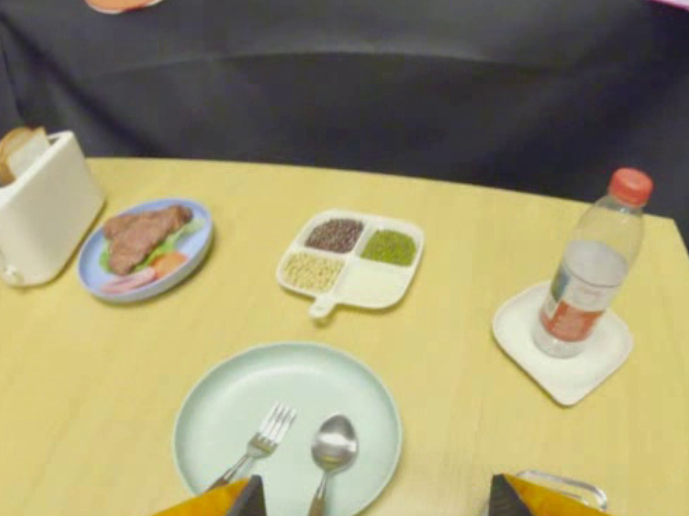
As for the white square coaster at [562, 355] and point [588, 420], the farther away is the white square coaster at [562, 355].
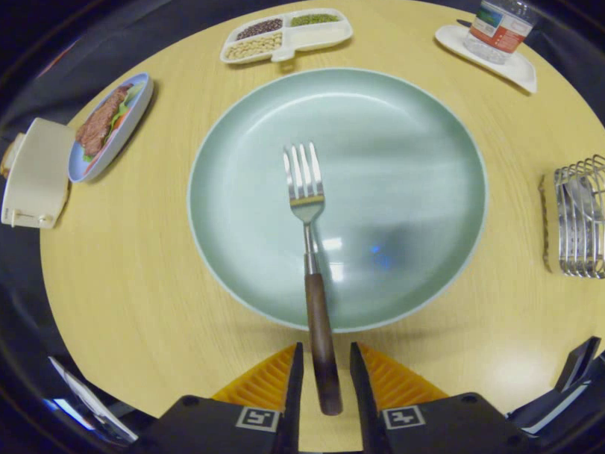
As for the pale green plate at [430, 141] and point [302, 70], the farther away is point [302, 70].
